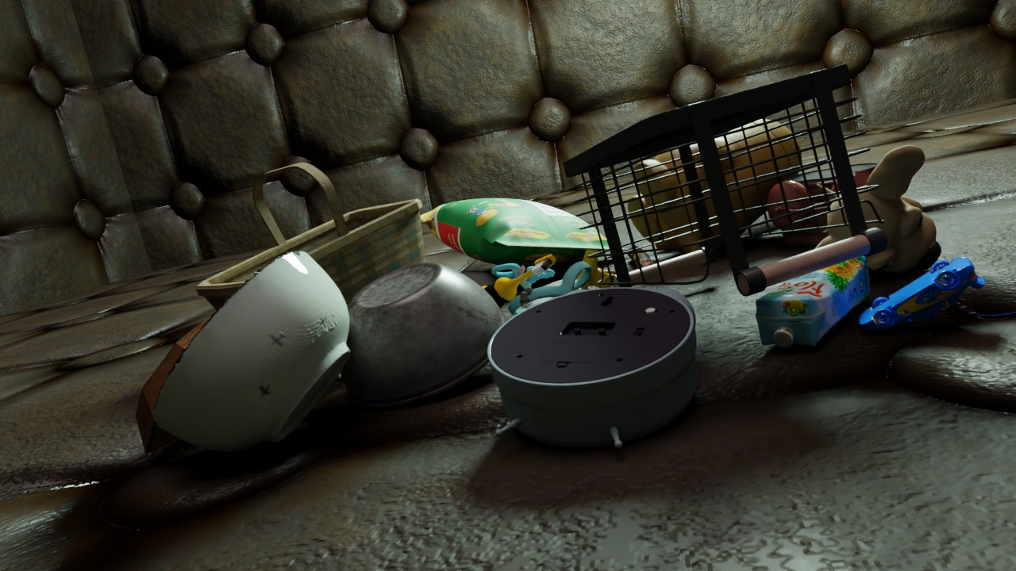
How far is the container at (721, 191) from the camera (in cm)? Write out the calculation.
Edges: (566, 161), (844, 86)
True span parallel to the image plane ≈ 23.3 cm
Span in pixels = √((844 − 566)² + (161 − 86)²) = 288 px
Focal length ≈ 730 px
Distance = focal length × true span ÷ span in pixels = 730 × 23.3 ÷ 288 = 59.1 cm
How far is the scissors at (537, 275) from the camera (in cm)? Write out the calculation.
Edges: (491, 270), (553, 275)
True span parallel to the image plane ≈ 6.3 cm
Span in pixels = √((553 − 491)² + (275 − 270)²) = 62 px
Distance = focal length × true span ÷ span in pixels = 730 × 6.3 ÷ 62 = 74.2 cm
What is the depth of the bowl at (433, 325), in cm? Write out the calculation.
Edges: (350, 319), (505, 319)
True span parallel to the image plane ≈ 12.5 cm
Span in pixels = 505 − 350 = 155 px
Distance = focal length × true span ÷ span in pixels = 730 × 12.5 ÷ 155 = 58.9 cm
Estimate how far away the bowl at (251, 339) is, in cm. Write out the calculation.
Edges: (327, 272), (166, 433)
True span parallel to the image plane ≈ 16.0 cm
Span in pixels = √((327 − 166)² + (433 − 272)²) = 228 px
Distance = focal length × true span ÷ span in pixels = 730 × 16.0 ÷ 228 = 51.2 cm
